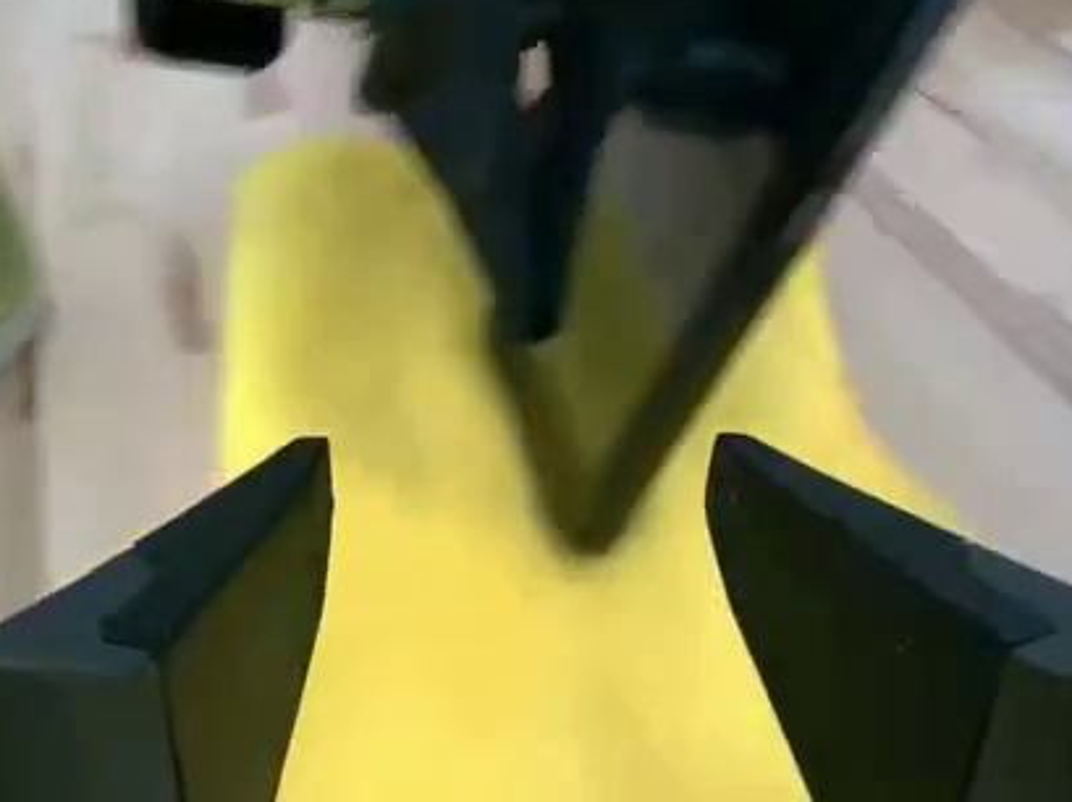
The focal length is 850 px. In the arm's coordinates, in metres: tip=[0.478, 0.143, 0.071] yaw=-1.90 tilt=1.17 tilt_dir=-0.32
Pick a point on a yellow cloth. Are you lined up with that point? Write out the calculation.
Yellow cloth: pixel (533, 674)
Going straight down, the gripper lands at: (508, 724)
Gap right in the image: about 0.005 m
Gap up in the image: about 0.010 m
Image right, in the arm's axes = (cos(yaw), sin(yaw)) = (cos(-1.90), sin(-1.90)) = (-0.323, -0.946)
Image up, in the arm's axes = (-sin(yaw), cos(yaw)) = (0.946, -0.323)
Move = gap right * image right + gap up * image up = 0.005 * (-0.323, -0.946) + 0.010 * (0.946, -0.323) = (0.008, -0.008) m
Goal = tip + move = (0.478, 0.143) + (0.008, -0.008) = (0.486, 0.135) m
Distance to move = sqrt(0.008^2 + (-0.008)^2) = 0.011 m
Lined up (within 0.02 m)? 0.011 < 0.02, so yes
